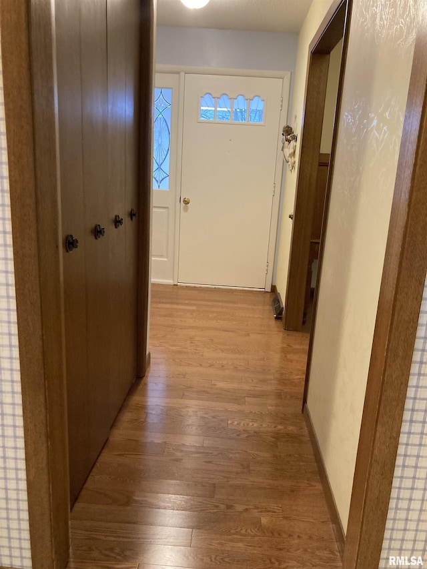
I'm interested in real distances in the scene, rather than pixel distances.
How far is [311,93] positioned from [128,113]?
1610 mm

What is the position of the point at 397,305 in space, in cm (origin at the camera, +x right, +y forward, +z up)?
(44, 107, -5)

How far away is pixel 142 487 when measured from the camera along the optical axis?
169 centimetres

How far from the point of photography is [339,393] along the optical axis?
1651mm

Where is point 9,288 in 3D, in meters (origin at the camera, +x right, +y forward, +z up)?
(-0.49, 1.08, -0.01)

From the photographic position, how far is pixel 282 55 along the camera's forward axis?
12.8 ft

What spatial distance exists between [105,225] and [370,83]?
1047 millimetres

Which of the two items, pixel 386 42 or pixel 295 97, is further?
pixel 295 97

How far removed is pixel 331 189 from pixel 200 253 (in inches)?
97.0

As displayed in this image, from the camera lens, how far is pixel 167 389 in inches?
94.7

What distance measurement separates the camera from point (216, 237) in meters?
4.30

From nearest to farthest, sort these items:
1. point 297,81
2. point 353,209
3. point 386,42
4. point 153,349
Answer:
point 386,42
point 353,209
point 153,349
point 297,81

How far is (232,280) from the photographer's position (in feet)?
14.4

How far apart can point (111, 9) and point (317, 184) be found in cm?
214

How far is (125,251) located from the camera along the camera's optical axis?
2.04 meters

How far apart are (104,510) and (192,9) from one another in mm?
3461

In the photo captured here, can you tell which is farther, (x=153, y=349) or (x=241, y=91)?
(x=241, y=91)

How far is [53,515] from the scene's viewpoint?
1224 mm

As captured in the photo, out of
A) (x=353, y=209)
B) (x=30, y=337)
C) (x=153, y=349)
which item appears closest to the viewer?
(x=30, y=337)

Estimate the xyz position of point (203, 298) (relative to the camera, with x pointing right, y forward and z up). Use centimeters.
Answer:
(-9, 402, -12)

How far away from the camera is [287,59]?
12.8 ft

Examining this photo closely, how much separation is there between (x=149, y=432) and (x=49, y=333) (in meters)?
1.07

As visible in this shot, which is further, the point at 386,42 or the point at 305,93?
the point at 305,93
